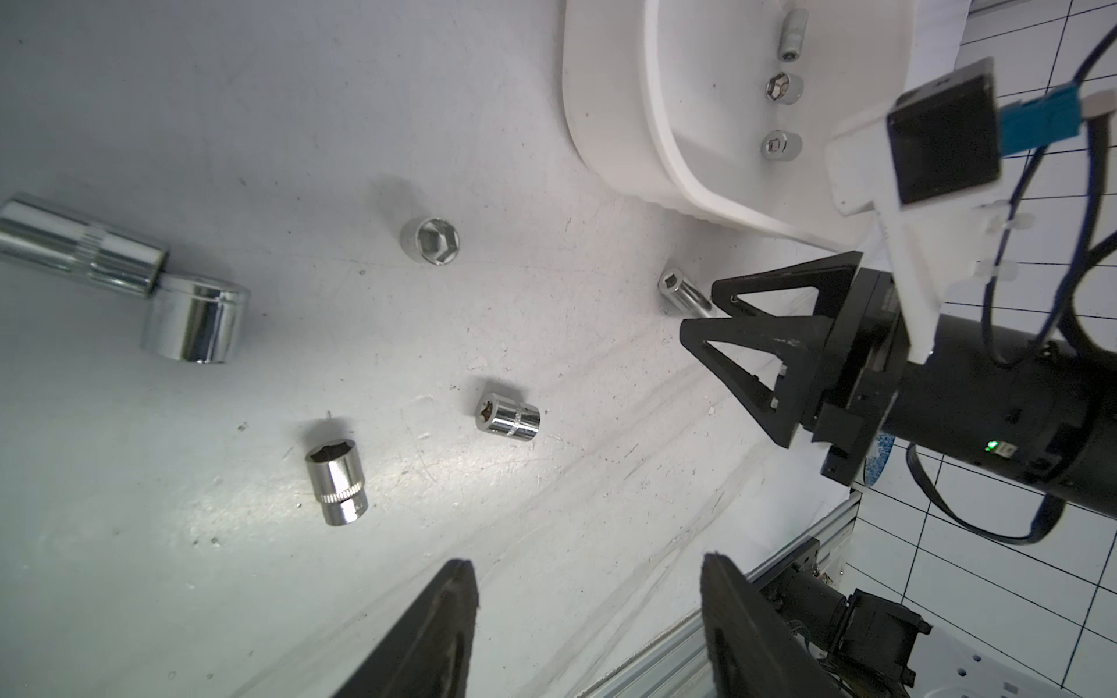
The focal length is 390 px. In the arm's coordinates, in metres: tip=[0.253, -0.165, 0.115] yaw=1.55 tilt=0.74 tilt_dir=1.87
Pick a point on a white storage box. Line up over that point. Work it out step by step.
White storage box: pixel (604, 121)
Going straight down, the gripper lands at: (422, 427)
Error right in the picture ≈ 0.067 m
Error up in the picture ≈ 0.113 m
Picture right, in the arm's axes = (cos(yaw), sin(yaw)) = (cos(1.55), sin(1.55)) = (0.021, 1.000)
Picture up, in the arm's axes = (-sin(yaw), cos(yaw)) = (-1.000, 0.021)
Move = error right × picture right + error up × picture up = 0.067 × (0.021, 1.000) + 0.113 × (-1.000, 0.021) = (-0.112, 0.069) m
Target = tip + move = (0.253, -0.165) + (-0.112, 0.069) = (0.141, -0.096) m
Distance to move = √((-0.112)² + 0.069²) = 0.132 m
Already lined up (within 0.02 m)? 0.132 ≥ 0.02, so no
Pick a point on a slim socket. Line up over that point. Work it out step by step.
Slim socket: pixel (680, 294)
Going straight down, the gripper lands at: (422, 427)
Error right in the picture ≈ 0.158 m
Error up in the picture ≈ 0.040 m
Picture right, in the arm's axes = (cos(yaw), sin(yaw)) = (cos(1.55), sin(1.55)) = (0.021, 1.000)
Picture up, in the arm's axes = (-sin(yaw), cos(yaw)) = (-1.000, 0.021)
Move = error right × picture right + error up × picture up = 0.158 × (0.021, 1.000) + 0.040 × (-1.000, 0.021) = (-0.037, 0.159) m
Target = tip + move = (0.253, -0.165) + (-0.037, 0.159) = (0.216, -0.006) m
Distance to move = √((-0.037)² + 0.159²) = 0.163 m
Already lined up (within 0.02 m)? 0.163 ≥ 0.02, so no
